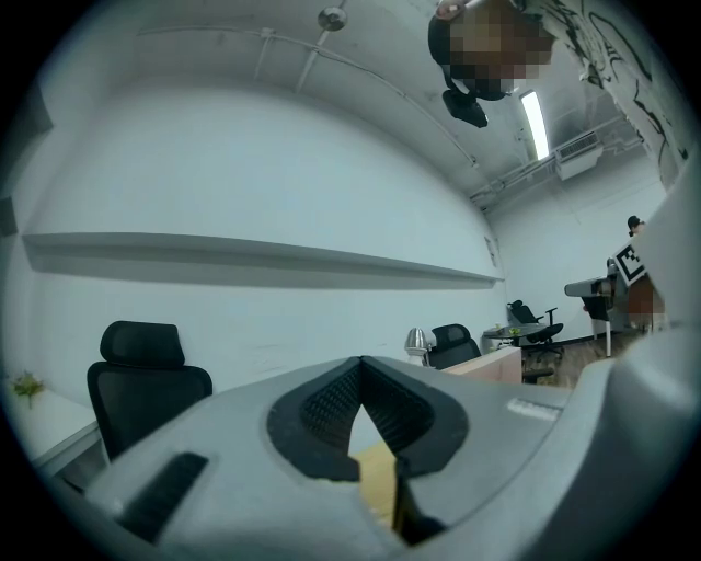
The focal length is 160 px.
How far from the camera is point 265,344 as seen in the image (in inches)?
24.64

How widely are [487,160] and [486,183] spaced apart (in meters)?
0.419

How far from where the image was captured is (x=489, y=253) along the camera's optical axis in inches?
88.84

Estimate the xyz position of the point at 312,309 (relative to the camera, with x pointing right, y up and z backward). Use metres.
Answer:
(-0.201, -0.153, -0.777)

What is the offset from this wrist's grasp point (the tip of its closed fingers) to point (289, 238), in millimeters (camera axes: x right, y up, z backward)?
(-276, 218, -541)

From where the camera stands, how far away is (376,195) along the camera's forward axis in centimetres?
103.2

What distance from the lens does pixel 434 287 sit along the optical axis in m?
1.363

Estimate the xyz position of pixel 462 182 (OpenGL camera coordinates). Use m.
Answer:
(1.798, 1.588, -2.239)

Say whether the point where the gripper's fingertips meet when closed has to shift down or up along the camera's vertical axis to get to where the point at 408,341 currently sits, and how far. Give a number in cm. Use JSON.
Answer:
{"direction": "down", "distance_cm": 10.6}

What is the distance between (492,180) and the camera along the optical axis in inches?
88.04

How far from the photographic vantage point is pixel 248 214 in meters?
0.578

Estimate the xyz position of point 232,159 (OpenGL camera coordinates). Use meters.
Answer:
(-0.578, 0.565, -0.581)

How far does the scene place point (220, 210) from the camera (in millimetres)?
521

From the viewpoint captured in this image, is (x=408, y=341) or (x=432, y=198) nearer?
(x=408, y=341)

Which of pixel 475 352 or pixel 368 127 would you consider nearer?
pixel 475 352

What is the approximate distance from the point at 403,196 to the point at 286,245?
1.016 meters

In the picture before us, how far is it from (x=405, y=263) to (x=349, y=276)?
0.390m

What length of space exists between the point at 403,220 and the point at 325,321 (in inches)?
33.52

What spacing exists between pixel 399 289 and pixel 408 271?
7.56 inches

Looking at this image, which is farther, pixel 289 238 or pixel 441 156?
pixel 441 156

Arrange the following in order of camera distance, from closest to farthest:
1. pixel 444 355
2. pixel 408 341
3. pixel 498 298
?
pixel 408 341 → pixel 444 355 → pixel 498 298

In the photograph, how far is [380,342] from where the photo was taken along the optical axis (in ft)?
3.059

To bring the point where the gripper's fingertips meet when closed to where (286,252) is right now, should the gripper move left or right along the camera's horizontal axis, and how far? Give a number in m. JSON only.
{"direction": "left", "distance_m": 0.314}

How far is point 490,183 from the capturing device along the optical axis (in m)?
2.121

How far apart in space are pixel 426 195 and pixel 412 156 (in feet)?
2.123

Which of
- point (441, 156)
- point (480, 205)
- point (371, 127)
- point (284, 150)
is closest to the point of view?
point (284, 150)

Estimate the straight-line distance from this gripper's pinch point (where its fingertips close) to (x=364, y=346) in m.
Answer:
0.830
